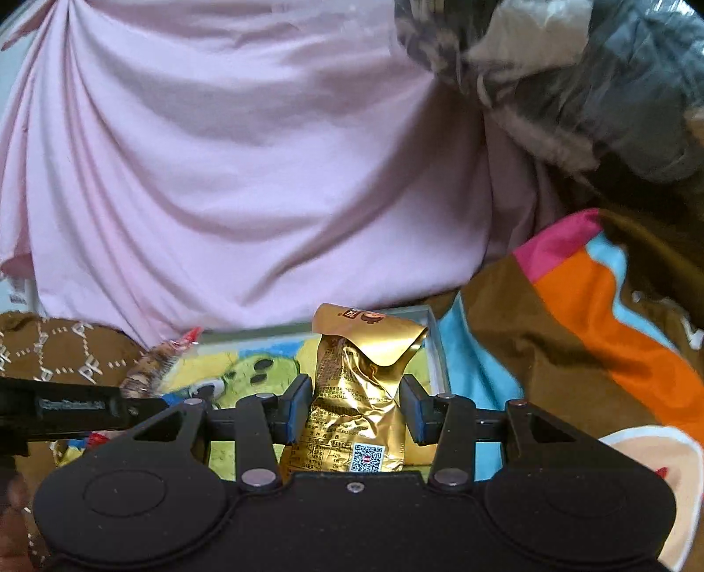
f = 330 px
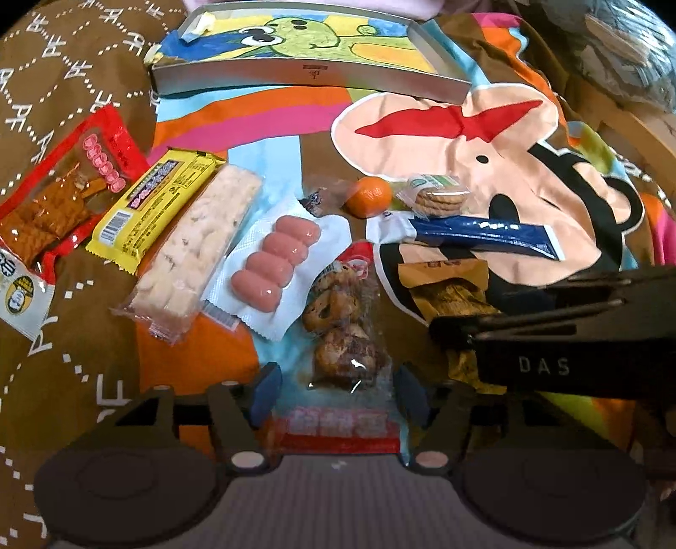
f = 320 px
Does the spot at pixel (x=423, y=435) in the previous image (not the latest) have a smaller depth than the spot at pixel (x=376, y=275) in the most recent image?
yep
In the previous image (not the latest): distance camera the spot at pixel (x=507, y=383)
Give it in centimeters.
21.0 cm
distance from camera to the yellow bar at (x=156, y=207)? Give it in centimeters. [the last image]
17.4 cm
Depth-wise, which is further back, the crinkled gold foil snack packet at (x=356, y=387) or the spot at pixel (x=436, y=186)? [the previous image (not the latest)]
the spot at pixel (x=436, y=186)
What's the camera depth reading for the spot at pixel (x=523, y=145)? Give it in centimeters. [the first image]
31.3 cm
